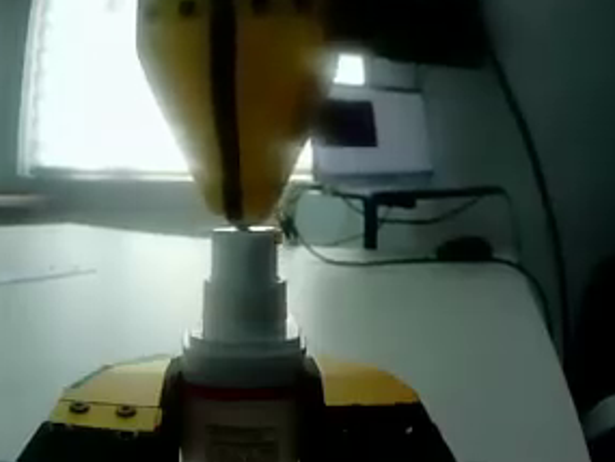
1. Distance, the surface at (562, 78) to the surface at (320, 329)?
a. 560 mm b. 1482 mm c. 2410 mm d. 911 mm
d. 911 mm
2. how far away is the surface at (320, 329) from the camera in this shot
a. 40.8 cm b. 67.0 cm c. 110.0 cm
a. 40.8 cm
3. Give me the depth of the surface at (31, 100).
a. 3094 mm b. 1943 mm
b. 1943 mm
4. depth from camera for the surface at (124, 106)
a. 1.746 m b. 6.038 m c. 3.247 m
a. 1.746 m
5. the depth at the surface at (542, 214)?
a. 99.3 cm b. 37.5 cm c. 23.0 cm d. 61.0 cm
a. 99.3 cm
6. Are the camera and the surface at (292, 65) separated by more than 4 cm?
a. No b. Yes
b. Yes
